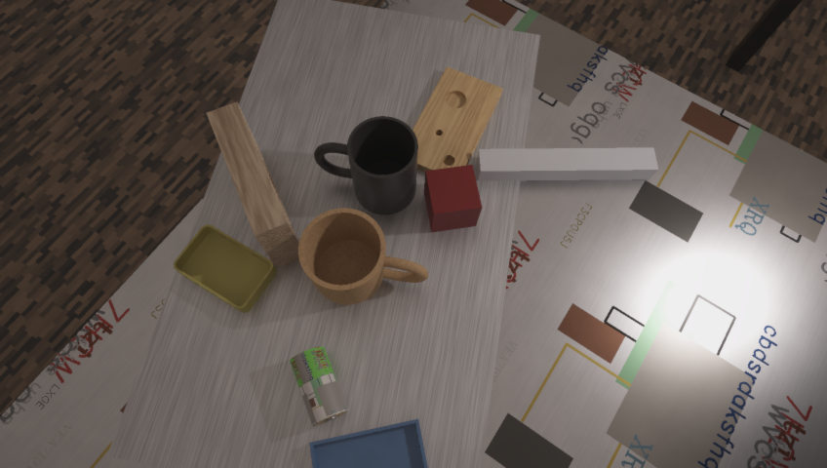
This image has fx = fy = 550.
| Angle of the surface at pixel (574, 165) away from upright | 88° |
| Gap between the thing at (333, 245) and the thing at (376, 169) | 0.028m |
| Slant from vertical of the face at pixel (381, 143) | 0° |
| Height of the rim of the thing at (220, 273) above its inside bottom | 0.015m |
